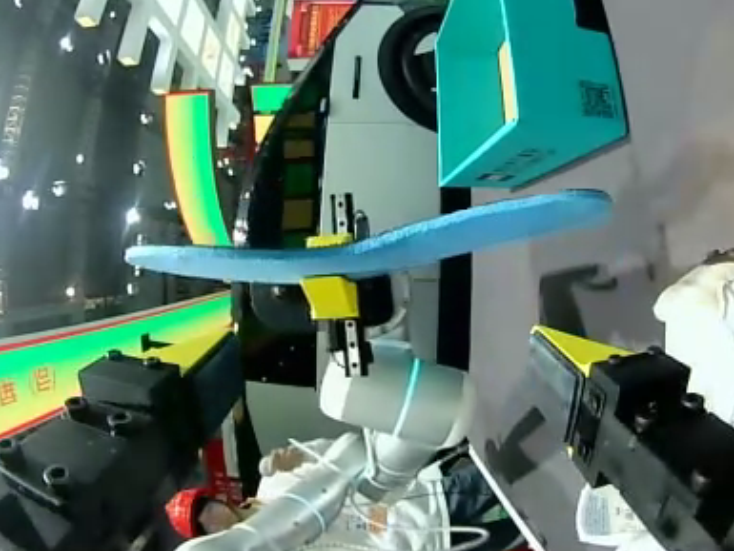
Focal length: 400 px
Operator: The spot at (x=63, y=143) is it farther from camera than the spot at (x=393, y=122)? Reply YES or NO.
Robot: YES.
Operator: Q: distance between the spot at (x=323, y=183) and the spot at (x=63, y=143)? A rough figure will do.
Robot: About 15 feet, straight-line.
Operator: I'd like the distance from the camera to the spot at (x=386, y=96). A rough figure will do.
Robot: Its depth is about 8 feet.
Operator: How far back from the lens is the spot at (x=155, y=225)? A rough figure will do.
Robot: 21 feet, roughly.
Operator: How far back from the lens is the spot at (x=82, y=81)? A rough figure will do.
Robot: The camera is 15 feet from the spot at (x=82, y=81).
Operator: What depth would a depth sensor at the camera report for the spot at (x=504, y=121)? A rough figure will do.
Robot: 2 feet from the camera.
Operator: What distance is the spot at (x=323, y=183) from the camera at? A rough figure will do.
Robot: I'd estimate 9 feet.
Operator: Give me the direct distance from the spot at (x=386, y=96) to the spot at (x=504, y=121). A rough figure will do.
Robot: Just about 7 feet.
